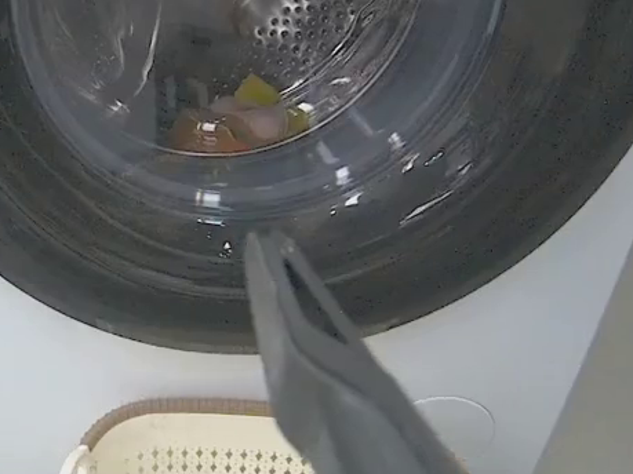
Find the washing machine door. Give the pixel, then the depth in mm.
x=261, y=6, 459 mm

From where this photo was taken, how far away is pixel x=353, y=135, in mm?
Roughly 515 mm.

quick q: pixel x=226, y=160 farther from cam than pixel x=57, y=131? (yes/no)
yes

